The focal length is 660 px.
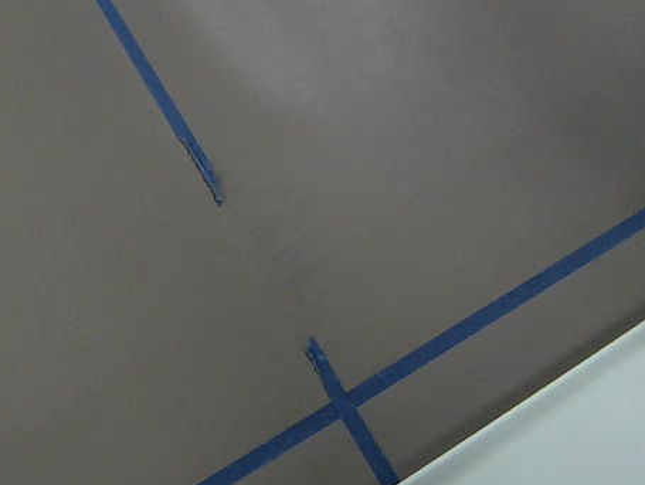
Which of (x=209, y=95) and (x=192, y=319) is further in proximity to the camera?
(x=209, y=95)

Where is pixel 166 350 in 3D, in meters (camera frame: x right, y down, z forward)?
(-0.091, 0.064, 0.387)

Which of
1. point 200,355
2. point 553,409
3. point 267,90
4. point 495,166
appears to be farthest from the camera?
point 267,90

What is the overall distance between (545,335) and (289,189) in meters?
0.176

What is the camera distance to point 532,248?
0.397 metres

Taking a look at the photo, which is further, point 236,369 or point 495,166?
point 495,166

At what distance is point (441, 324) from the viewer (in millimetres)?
383

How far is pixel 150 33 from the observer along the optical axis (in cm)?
47.5

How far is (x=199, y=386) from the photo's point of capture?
37.8 centimetres

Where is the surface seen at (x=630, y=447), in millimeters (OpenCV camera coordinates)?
(160, 107, 351)

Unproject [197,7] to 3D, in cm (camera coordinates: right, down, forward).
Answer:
(-9.2, -17.4, 48.2)

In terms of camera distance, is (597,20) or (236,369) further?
(597,20)

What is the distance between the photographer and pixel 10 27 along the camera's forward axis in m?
0.486

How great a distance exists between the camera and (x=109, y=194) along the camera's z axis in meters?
0.428

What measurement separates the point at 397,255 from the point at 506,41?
6.92 inches

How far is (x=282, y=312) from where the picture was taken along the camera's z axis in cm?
39.1

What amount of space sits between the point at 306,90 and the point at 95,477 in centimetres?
27.3

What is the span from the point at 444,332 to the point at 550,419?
7.1 centimetres

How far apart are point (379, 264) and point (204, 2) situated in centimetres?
24.2

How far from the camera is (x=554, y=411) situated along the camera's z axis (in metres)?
0.359

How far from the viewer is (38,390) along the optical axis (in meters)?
0.383

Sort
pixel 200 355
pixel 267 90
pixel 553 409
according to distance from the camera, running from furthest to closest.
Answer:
1. pixel 267 90
2. pixel 200 355
3. pixel 553 409

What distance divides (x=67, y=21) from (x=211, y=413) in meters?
0.312
